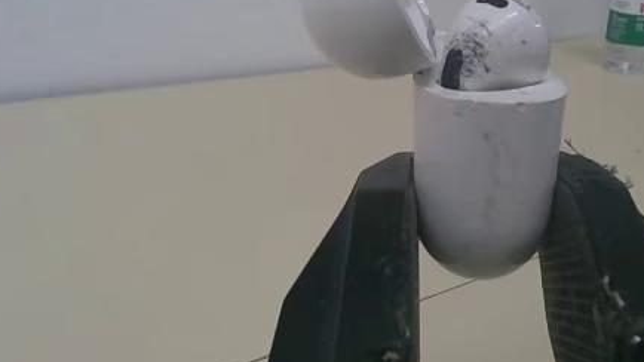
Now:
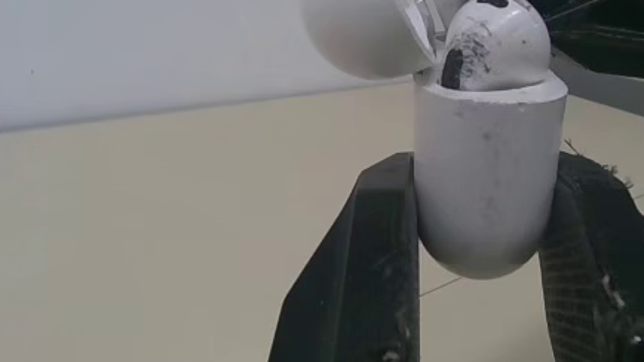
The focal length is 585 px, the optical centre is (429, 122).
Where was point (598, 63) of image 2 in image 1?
moved
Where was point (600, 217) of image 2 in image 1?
on the gripper
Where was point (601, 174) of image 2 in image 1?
on the gripper
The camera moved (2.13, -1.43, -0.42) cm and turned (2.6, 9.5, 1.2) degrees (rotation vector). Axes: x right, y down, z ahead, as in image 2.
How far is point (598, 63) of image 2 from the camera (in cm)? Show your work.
In image 1: it moved, so can't triangulate
Depth ≈ 9.7 cm
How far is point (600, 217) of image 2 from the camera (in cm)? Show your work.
In image 1: it moves with the camera, so can't triangulate
Depth ≈ 7.1 cm
